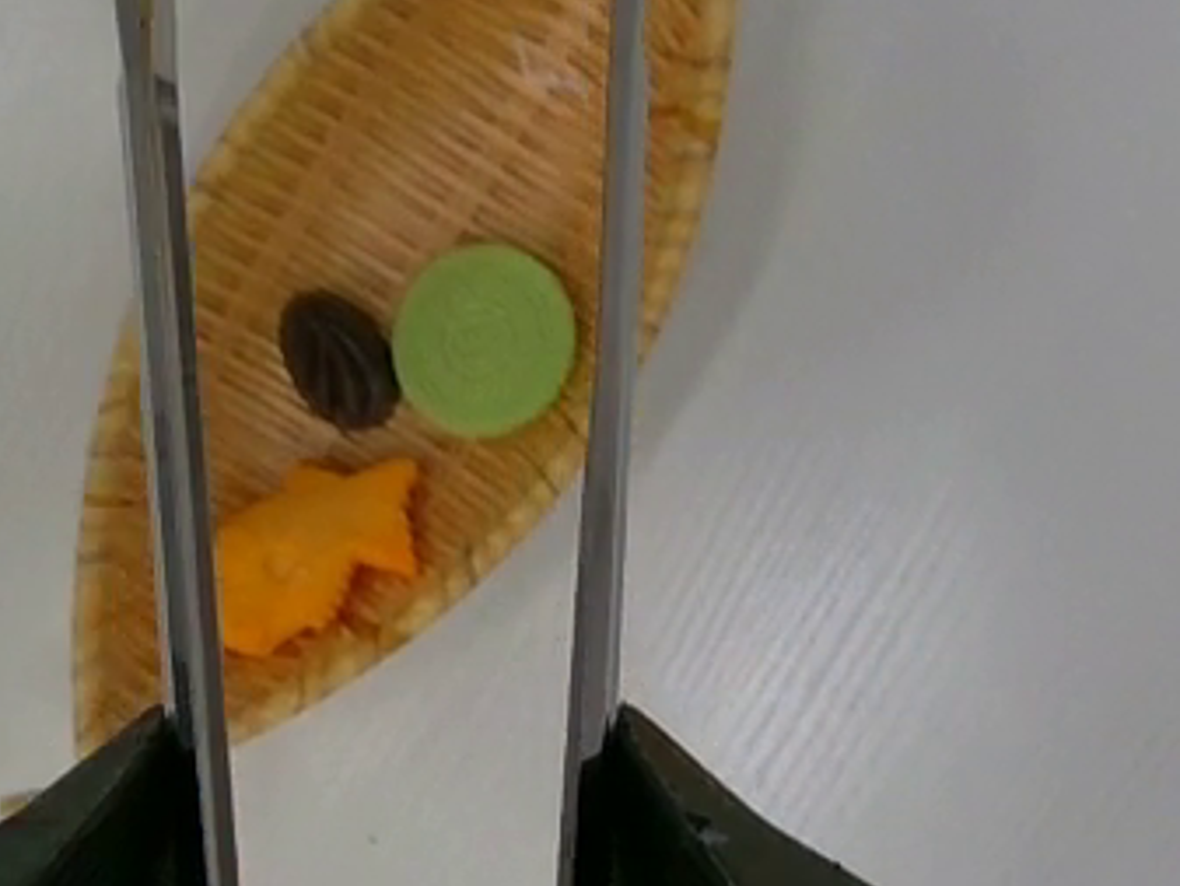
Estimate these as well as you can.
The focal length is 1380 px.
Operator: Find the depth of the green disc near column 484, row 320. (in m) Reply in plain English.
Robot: The z-distance from the camera to the green disc near column 484, row 320 is 0.315 m.
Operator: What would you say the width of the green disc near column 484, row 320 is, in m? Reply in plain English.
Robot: The width across the green disc near column 484, row 320 works out to 0.043 m.
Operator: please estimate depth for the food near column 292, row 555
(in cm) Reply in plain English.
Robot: The food near column 292, row 555 has a depth from the camera of 31.9 cm.
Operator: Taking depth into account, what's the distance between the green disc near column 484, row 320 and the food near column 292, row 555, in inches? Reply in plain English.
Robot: In the real scene, the green disc near column 484, row 320 and the food near column 292, row 555 are separated by 2.8 in, point to point.
